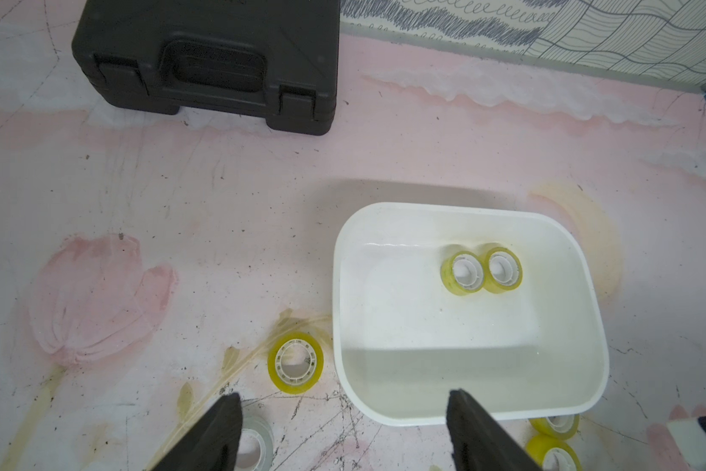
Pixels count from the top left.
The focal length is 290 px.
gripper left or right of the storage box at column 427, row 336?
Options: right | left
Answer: left
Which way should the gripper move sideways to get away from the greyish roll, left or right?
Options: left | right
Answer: right
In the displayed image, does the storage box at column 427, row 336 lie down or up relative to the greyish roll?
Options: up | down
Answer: up
